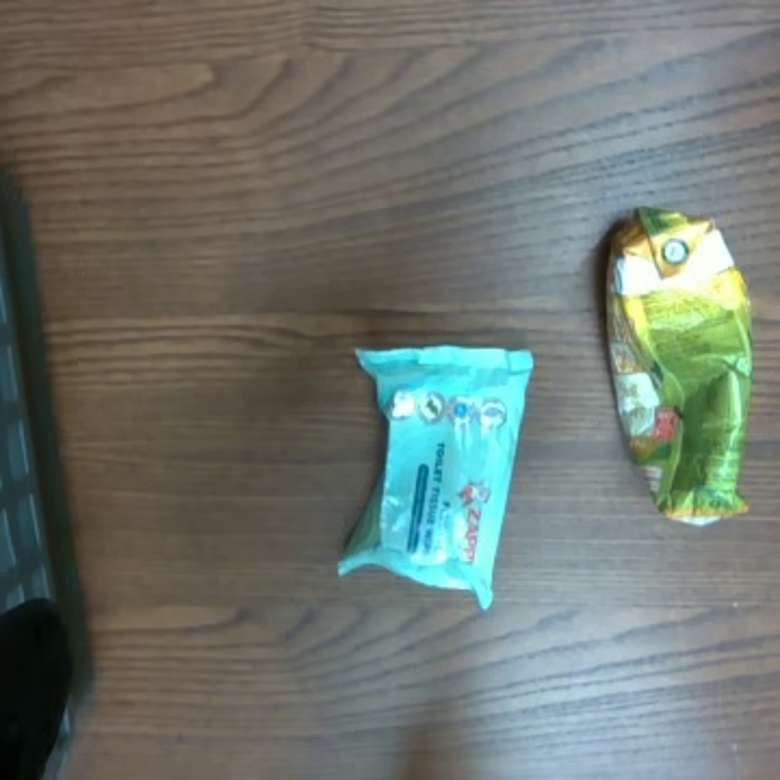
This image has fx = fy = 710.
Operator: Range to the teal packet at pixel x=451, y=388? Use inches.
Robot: 13.4 in.
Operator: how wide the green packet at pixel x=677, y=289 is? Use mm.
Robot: 63 mm.
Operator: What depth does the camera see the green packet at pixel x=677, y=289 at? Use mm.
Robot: 290 mm.
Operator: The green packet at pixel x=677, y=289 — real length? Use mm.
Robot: 130 mm.
